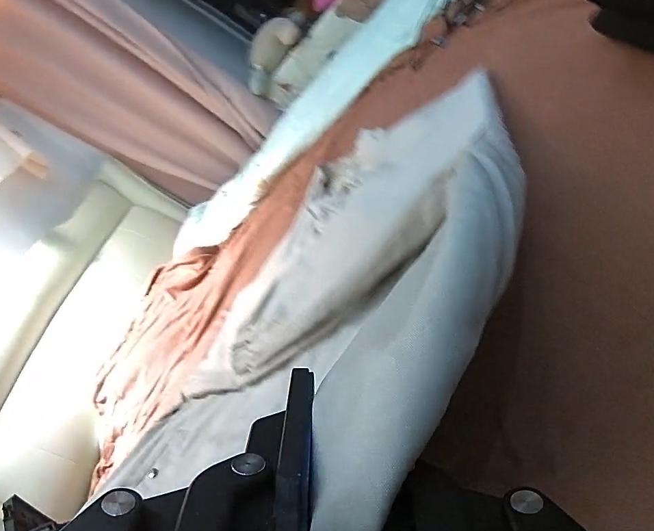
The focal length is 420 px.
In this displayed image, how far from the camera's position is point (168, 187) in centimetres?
193.0

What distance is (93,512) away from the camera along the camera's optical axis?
0.063 m

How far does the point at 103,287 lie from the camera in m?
1.486

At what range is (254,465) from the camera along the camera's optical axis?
3.29 inches

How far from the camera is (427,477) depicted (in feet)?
0.263

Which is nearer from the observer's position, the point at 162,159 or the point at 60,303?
the point at 60,303

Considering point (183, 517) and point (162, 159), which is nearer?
point (183, 517)

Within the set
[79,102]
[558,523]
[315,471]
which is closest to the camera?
[558,523]

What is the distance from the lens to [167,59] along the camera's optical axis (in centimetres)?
146.4

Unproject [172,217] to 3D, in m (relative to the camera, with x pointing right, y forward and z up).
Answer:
(-0.728, 1.936, 0.227)

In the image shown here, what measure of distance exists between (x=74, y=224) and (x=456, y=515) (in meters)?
1.844

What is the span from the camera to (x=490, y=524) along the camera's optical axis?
6.8cm

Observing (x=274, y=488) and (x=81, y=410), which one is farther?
(x=81, y=410)

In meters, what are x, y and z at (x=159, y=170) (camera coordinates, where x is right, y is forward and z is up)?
(-0.780, 1.867, 0.444)

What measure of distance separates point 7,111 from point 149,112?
0.735 metres

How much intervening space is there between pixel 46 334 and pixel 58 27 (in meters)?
1.223

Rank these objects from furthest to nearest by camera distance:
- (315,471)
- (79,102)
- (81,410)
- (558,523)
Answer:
(79,102)
(81,410)
(315,471)
(558,523)

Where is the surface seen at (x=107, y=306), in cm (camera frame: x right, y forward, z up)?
(-81.3, 144.1, -15.1)

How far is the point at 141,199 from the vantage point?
1.864m

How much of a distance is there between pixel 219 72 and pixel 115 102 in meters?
0.490

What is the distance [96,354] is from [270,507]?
4.830ft

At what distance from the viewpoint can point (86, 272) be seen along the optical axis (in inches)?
58.07
